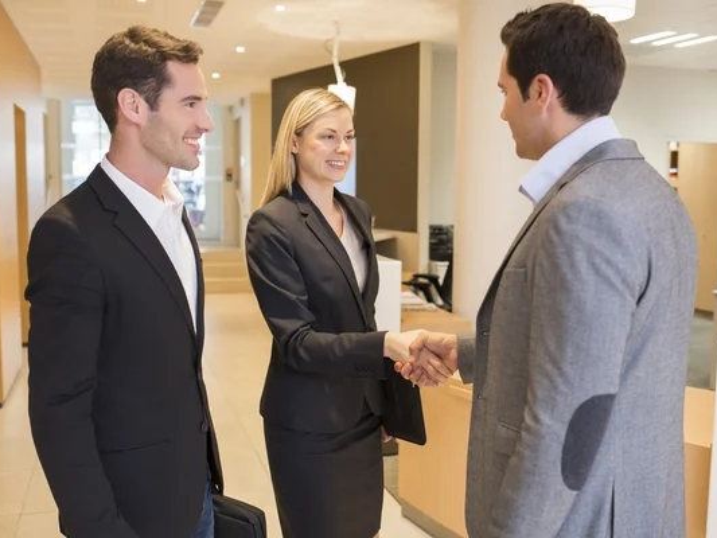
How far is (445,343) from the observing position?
214 cm

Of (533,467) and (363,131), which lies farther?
(363,131)

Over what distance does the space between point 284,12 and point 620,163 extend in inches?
271

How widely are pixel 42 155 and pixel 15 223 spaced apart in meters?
2.86

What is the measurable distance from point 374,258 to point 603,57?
118 centimetres

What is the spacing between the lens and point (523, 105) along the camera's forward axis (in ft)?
4.75

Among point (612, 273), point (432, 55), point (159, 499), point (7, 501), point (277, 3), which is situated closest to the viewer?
point (612, 273)

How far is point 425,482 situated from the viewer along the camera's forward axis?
12.1 ft

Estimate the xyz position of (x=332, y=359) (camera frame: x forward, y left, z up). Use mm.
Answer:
(2113, 69, -243)

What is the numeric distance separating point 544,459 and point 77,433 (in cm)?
82

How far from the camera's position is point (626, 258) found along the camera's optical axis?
1261mm

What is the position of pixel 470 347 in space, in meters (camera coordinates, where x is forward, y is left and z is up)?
(2.06, -0.29, -0.21)

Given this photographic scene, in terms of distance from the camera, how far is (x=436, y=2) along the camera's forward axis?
715 cm

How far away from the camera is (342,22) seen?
8.12m

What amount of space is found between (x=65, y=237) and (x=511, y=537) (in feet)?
3.11

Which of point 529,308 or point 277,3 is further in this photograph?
point 277,3

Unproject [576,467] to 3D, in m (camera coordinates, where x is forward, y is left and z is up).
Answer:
(1.30, -0.36, -0.33)

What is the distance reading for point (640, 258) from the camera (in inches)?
50.5

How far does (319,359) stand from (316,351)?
0.02m

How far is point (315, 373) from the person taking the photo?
2.20m

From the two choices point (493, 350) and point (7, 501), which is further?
point (7, 501)

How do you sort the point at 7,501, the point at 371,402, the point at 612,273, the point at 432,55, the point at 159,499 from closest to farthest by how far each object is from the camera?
1. the point at 612,273
2. the point at 159,499
3. the point at 371,402
4. the point at 7,501
5. the point at 432,55

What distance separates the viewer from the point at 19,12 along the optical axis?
7509 mm
